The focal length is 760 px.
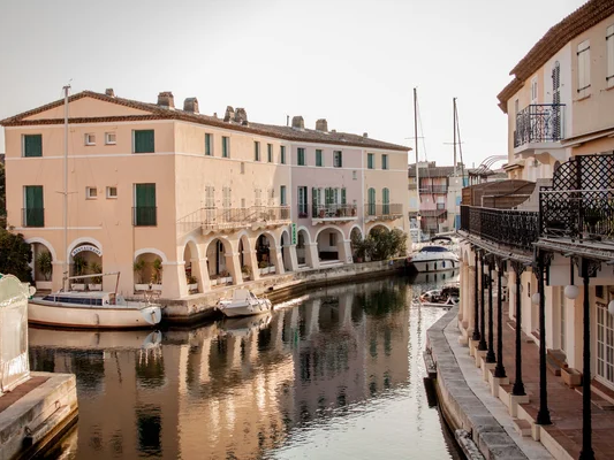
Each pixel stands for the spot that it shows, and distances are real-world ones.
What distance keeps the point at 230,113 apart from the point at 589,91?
33977 mm

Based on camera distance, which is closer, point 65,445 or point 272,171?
point 65,445

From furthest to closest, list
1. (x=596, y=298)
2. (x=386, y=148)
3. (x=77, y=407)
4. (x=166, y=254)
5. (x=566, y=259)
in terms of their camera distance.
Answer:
(x=386, y=148) → (x=166, y=254) → (x=77, y=407) → (x=596, y=298) → (x=566, y=259)

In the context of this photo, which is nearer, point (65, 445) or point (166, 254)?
point (65, 445)

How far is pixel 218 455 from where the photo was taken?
57.1 feet

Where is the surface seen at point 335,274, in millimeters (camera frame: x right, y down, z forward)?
(1987, 3062, 52343)

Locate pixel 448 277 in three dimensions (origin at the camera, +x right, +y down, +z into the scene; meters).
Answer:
(10.49, 3.54, 56.23)

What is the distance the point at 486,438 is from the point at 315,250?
130ft

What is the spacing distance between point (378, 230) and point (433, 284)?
10.9 meters

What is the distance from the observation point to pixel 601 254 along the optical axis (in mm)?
10420

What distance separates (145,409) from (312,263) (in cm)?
3271

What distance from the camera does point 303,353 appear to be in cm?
2911

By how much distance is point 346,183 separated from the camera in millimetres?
57668

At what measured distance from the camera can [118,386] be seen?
24.0 meters

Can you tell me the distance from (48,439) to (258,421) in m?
5.32

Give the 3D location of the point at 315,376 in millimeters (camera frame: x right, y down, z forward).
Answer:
(267, 4876, 25162)

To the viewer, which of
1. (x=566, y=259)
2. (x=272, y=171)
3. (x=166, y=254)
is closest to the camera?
(x=566, y=259)

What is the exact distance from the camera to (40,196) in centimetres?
3945

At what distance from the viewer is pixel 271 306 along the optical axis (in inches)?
1575

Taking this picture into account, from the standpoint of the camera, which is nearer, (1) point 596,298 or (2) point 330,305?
(1) point 596,298

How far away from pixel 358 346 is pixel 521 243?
16.1 metres

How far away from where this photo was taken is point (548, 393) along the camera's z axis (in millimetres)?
16319

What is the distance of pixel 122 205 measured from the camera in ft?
124
